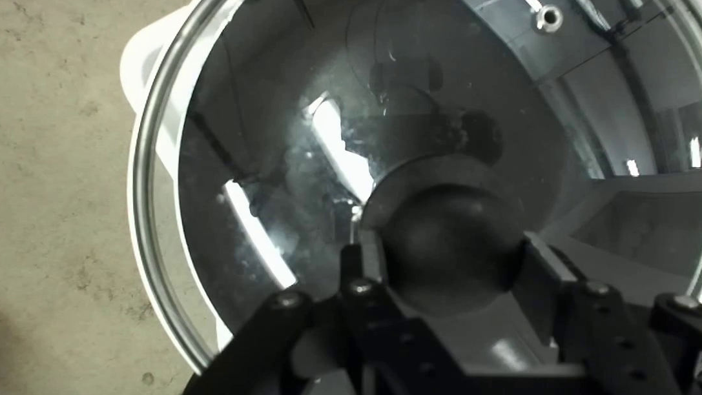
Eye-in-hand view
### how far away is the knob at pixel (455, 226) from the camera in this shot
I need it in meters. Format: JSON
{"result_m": 0.161}

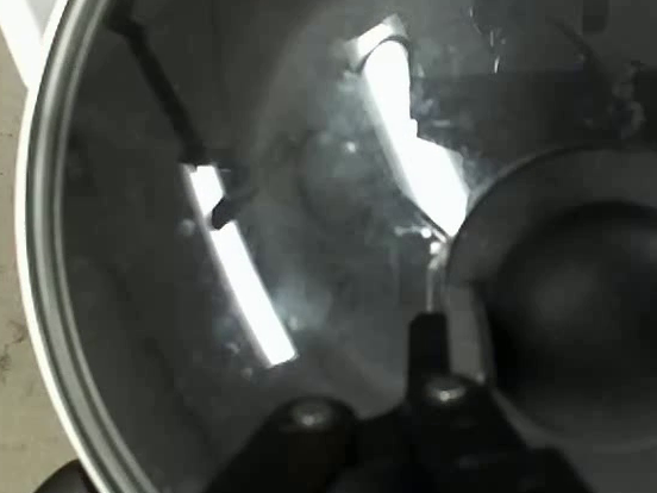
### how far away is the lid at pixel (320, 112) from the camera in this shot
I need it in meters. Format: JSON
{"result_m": 0.218}

